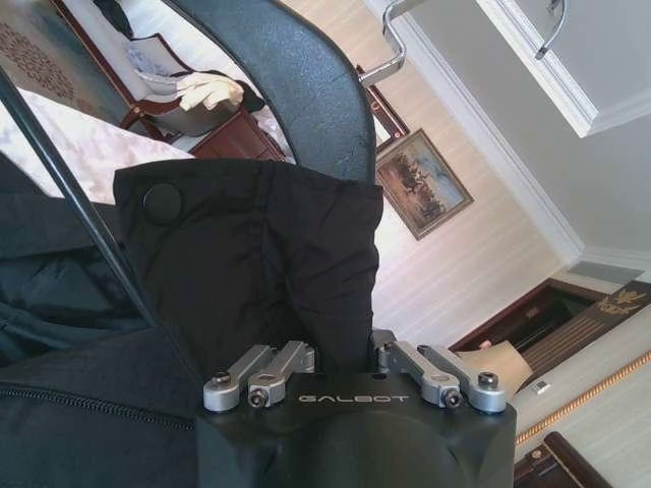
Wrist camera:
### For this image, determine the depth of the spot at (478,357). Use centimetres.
234.0

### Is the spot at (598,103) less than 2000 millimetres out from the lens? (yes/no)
no

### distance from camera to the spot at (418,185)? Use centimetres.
361.1

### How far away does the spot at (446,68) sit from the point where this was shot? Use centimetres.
352.5

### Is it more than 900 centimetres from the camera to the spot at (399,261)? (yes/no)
no

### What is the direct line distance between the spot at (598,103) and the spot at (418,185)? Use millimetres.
1488

